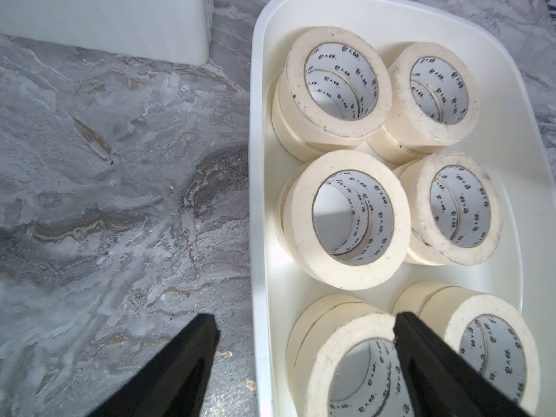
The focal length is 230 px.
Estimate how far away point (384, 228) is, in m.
0.226
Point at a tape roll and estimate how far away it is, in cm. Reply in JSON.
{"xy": [335, 89], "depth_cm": 28.3}
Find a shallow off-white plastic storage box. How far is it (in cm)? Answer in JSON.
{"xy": [530, 274], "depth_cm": 27.9}
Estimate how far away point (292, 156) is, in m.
0.279
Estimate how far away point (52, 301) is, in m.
0.198
